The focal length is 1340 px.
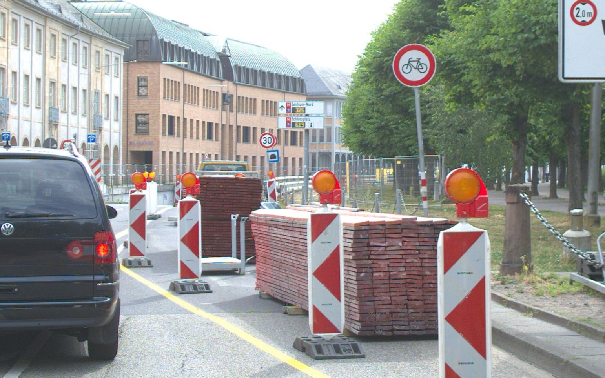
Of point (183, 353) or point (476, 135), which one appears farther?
point (476, 135)

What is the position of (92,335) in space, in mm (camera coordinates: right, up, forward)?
(-1546, -1074, 9877)

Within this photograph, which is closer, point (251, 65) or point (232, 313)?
point (232, 313)

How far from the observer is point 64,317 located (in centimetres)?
965

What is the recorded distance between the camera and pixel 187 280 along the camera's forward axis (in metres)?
17.4

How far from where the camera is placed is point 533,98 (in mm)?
35500

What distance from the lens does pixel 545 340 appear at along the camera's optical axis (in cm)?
1118

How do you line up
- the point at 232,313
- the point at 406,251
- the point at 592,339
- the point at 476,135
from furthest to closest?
1. the point at 476,135
2. the point at 232,313
3. the point at 406,251
4. the point at 592,339

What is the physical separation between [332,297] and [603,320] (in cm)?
244

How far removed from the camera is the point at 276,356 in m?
11.2

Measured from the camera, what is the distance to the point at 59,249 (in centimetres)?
982

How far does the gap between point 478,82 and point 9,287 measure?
111 feet

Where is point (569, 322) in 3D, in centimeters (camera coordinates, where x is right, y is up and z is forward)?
(237, -118, 1200)

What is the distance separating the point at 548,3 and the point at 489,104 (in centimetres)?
1627

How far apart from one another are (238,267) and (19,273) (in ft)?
33.9

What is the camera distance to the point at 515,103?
133 feet

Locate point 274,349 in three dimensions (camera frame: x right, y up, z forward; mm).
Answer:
(-242, -1384, 11628)

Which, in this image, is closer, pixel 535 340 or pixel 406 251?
pixel 535 340

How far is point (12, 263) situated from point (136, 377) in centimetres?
127

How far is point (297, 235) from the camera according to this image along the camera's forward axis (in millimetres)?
14911

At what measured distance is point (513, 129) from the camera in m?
42.5

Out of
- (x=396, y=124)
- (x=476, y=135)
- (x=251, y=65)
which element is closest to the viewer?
(x=251, y=65)

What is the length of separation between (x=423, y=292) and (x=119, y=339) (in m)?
3.00
